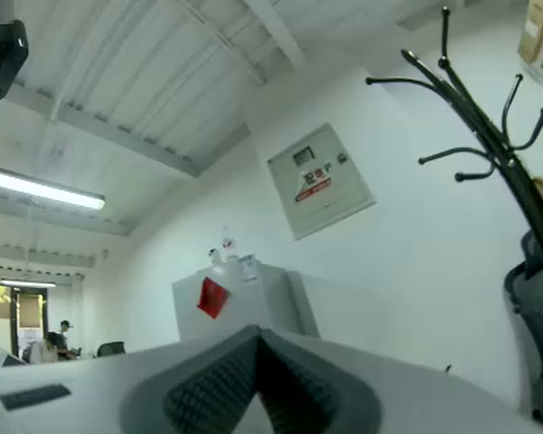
Looking through the camera, the point at (202, 243) is about 1.88 metres away.
The camera's distance to the point at (172, 107) comes out to 1.61 metres.
The distance from the camera to the point at (346, 219) is 1.10 metres.
The camera is separated from the point at (272, 77) by 1.62 metres.
Looking at the point at (443, 264) and the point at (253, 179), the camera sits closer to the point at (443, 264).
The point at (433, 321) appears at a camera distance of 0.79 metres.
The distance separating the point at (172, 107) and the point at (202, 243) is roughly 1.25 metres.
